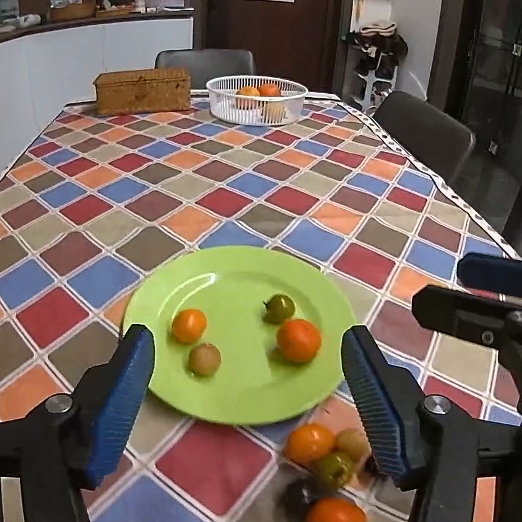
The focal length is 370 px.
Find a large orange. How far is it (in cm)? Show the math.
Location: (297, 337)
Opposite edges: (298, 318), (298, 363)
Apparent size = 363 - 318 = 45 px
True size ~ 3.9 cm
Depth = focal length * true size / apparent size = 370 * 3.9 / 45 = 32.1 cm
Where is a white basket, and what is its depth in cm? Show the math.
Location: (243, 110)
Opposite edges: (209, 98), (303, 102)
Apparent size = sqrt((303 - 209)**2 + (102 - 98)**2) = 94 px
True size ~ 23.0 cm
Depth = focal length * true size / apparent size = 370 * 23.0 / 94 = 90.5 cm
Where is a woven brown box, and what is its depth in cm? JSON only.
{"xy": [155, 88], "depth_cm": 89.7}
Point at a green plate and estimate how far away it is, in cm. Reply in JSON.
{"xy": [226, 283], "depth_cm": 40.6}
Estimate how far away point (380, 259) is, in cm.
46.4
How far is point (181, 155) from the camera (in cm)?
70.1
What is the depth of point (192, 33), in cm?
176.5
